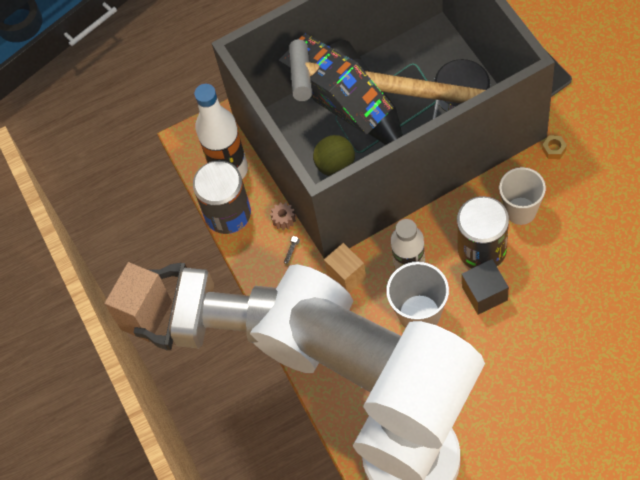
Query: What's the distance from my viewpoint to the block at pixel (345, 268)? Report lengths in meters. No need to be exact.
Result: 2.1
Query: Say whether the can at pixel (222, 197) sits closer to the lens than the spot at (208, 334) does. Answer yes or no.
Result: Yes.
Query: What's the z-distance of the spot at (299, 120) from the camera? Report lengths in meters. No need to be exact.
Result: 2.3
Query: Who's closer to the camera, the spot at (175, 352) or the bottle at pixel (407, 244)?
Result: bottle at pixel (407, 244)
Query: Where along the depth axis is the hammer at pixel (381, 81), counting from the camera? Report lengths in meters. No need to be exact.
Result: 2.1
Query: Depth to the spot at (205, 309), please. Report lengths in meters. No need to be exact.
Result: 2.0
Query: Depth estimate for the spot at (631, 48), please. Report lengths in meters. No need to be exact.
Result: 2.3
